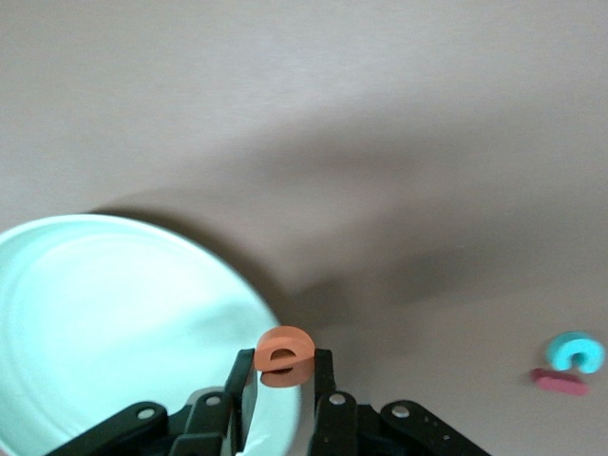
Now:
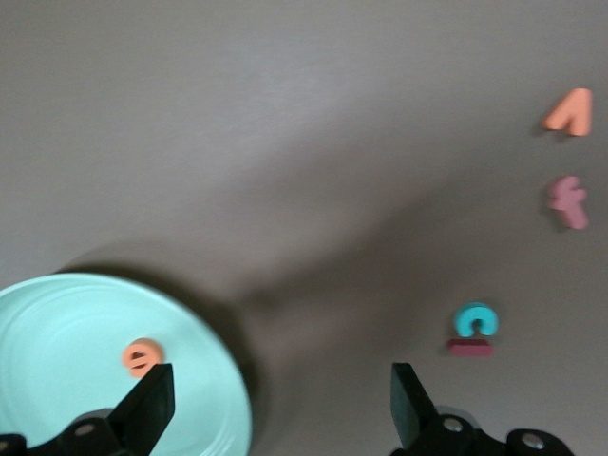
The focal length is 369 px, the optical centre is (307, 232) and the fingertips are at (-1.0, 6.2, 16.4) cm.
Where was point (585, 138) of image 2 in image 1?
out of view
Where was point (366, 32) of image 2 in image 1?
out of view
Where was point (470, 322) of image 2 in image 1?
[571, 355]
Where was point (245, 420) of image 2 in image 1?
[288, 417]
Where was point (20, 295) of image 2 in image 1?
[37, 234]
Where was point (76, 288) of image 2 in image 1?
[101, 234]
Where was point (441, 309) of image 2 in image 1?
[532, 334]
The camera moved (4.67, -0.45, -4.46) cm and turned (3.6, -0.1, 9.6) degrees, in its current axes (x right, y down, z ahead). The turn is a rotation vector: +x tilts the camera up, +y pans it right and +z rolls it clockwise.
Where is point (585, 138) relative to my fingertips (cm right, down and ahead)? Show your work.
Match in image 1: out of view, so can't triangulate
Estimated depth ≈ 21.4 cm
Right of the camera ≈ 16.4 cm
Down from the camera ≈ -5.5 cm
Offset = (right, down, depth) - fingertips = (16.4, -5.5, 21.4) - (-1.0, 6.2, 16.4) = (17.4, -11.7, 5.0) cm
Is that point where the fingertips would close? no
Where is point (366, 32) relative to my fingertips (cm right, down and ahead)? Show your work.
Match in image 1: out of view, so can't triangulate
Estimated depth ≈ 20.3 cm
Right of the camera = (x - centre x) * depth / focal length = (366 - 307) * 20.3 / 369 = 3.2 cm
Down from the camera = (y - centre y) * depth / focal length = (32 - 232) * 20.3 / 369 = -11.0 cm
Offset = (right, down, depth) - fingertips = (3.2, -11.0, 20.3) - (-1.0, 6.2, 16.4) = (4.2, -17.2, 3.9) cm
Is that point where the fingertips would close? no
